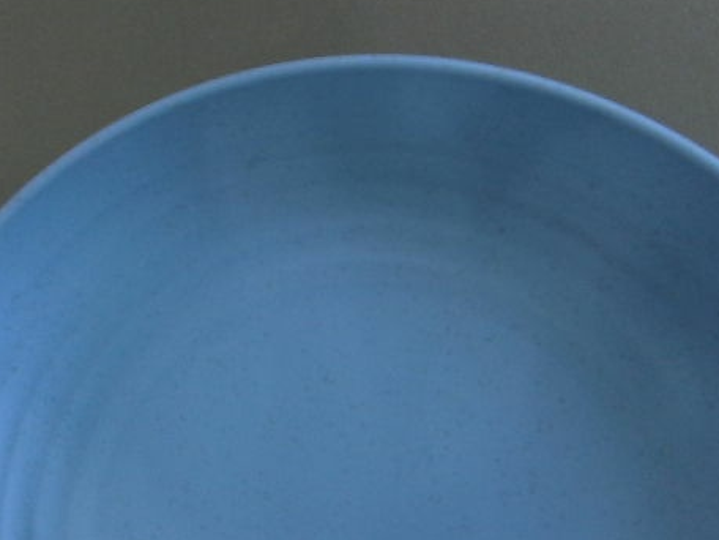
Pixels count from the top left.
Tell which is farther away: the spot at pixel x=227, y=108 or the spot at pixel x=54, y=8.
The spot at pixel x=54, y=8 is deeper.

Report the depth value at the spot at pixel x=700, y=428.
The depth is 160mm.

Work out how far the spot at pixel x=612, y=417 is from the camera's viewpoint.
Maybe 163mm.

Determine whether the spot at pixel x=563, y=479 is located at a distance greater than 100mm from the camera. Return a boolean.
True

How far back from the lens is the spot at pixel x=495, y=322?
About 166mm.

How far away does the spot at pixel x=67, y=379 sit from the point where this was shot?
Around 170mm.

